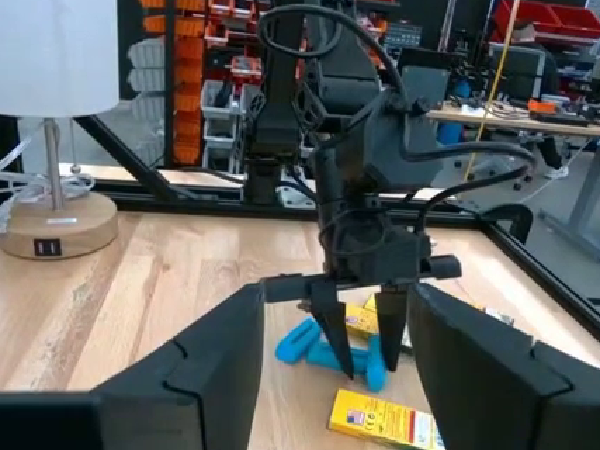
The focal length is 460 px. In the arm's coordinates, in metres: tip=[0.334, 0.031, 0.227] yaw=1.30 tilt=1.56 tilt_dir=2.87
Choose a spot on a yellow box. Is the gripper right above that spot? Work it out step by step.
Yellow box: at (371, 418)
Where the gripper would land: below the image
Offset right in the image ~ 0.069 m
Offset up in the image ~ 0.180 m
Image right, in the arm's axes = (cos(yaw), sin(yaw)) = (cos(1.30), sin(1.30)) = (0.267, 0.964)
Image up, in the arm's axes = (-sin(yaw), cos(yaw)) = (-0.964, 0.267)
Move = offset right * image right + offset up * image up = 0.069 * (0.267, 0.964) + 0.180 * (-0.964, 0.267) = (-0.155, 0.115) m
Goal = tip + move = (0.334, 0.031) + (-0.155, 0.115) = (0.179, 0.146) m
Distance to move = sqrt((-0.155)**2 + 0.115**2) = 0.193 m
Lined up (within 0.02 m)? 0.193 >= 0.02, so no
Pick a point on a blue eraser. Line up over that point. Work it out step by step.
Blue eraser: at (300, 339)
Where the gripper would land: below the image
Offset right in the image ~ 0.013 m
Offset up in the image ~ 0.263 m
Image right, in the arm's axes = (cos(yaw), sin(yaw)) = (cos(1.30), sin(1.30)) = (0.267, 0.964)
Image up, in the arm's axes = (-sin(yaw), cos(yaw)) = (-0.964, 0.267)
Move = offset right * image right + offset up * image up = 0.013 * (0.267, 0.964) + 0.263 * (-0.964, 0.267) = (-0.250, 0.083) m
Goal = tip + move = (0.334, 0.031) + (-0.250, 0.083) = (0.084, 0.114) m
Distance to move = sqrt((-0.250)**2 + 0.083**2) = 0.263 m
Lined up before the move (within 0.02 m)? 0.263 >= 0.02, so no
